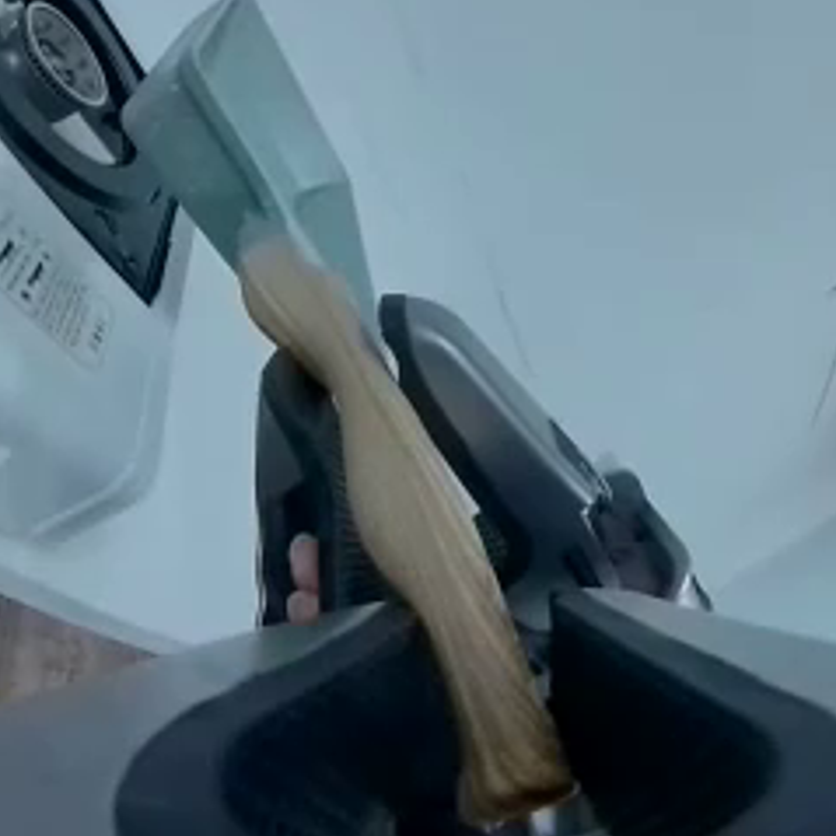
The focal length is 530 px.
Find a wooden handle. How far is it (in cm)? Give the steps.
Location: (414, 522)
Edge pixels: (365, 539), (455, 501)
Span in the image = √((455 − 365)² + (539 − 501)²) = 98 px
Actual span ≈ 2.0 cm
Depth = focal length × actual span / span in the image = 530 × 2.0 / 98 = 10.8 cm
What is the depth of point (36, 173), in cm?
17.7
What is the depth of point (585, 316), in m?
1.095
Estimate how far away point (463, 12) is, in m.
0.636
